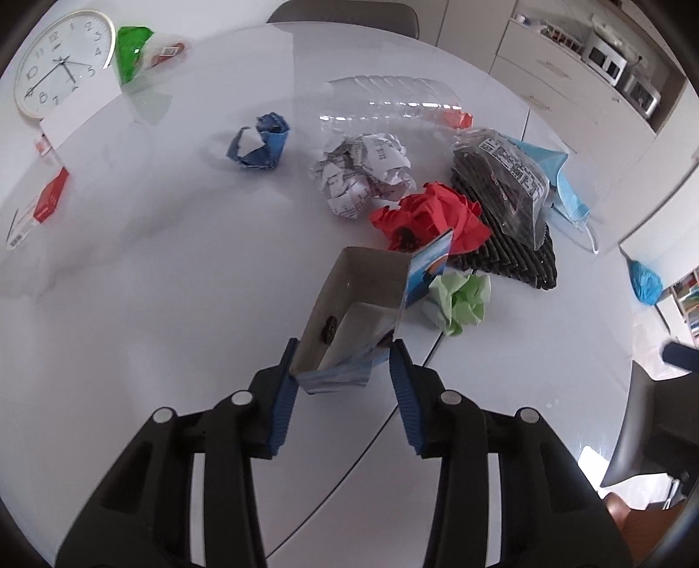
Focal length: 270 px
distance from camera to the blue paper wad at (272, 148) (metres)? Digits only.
0.187

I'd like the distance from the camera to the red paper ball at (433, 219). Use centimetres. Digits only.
13.3

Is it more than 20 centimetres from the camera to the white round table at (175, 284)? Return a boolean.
False

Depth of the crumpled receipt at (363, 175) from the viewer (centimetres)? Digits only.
15.3

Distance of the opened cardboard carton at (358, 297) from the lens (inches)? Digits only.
5.9

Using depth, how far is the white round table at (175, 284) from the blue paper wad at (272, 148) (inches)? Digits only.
4.9

